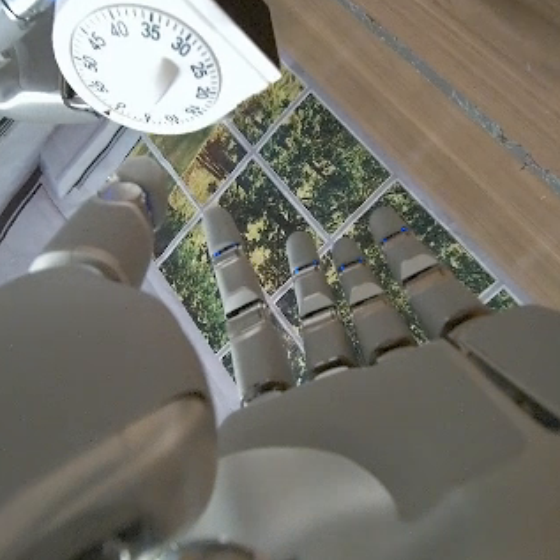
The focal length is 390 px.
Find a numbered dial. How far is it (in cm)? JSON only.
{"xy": [147, 69], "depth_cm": 17.7}
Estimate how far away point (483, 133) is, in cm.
30.5
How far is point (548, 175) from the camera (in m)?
0.27
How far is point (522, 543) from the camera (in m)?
0.05
